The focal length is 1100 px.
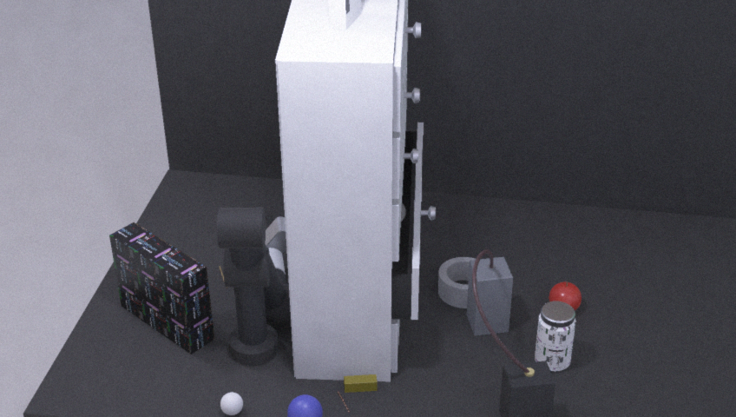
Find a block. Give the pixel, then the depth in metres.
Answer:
[360, 383], 1.985 metres

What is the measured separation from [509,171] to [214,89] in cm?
70.1

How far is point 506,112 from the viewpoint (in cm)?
243.2

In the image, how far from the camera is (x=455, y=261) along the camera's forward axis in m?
2.24

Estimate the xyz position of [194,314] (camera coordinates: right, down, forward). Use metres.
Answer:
(-0.322, 0.196, 2.046)

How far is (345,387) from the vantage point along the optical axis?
1.99m

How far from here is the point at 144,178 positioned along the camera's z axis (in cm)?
373.8

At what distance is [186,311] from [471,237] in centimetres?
68.0

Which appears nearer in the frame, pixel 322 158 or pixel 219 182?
pixel 322 158

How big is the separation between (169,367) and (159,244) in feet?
0.75

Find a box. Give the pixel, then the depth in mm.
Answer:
[163,287], 2043 mm

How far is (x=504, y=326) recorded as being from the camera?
83.43 inches

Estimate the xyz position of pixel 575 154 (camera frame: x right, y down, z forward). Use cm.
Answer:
(46.2, -12.1, 246.1)

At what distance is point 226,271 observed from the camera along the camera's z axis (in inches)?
76.66

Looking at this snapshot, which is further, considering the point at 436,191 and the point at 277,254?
the point at 436,191

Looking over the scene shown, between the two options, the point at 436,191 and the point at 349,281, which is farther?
the point at 436,191

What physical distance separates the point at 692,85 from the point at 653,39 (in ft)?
0.45

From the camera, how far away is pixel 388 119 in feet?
5.61

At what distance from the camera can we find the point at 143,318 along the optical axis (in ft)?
7.08
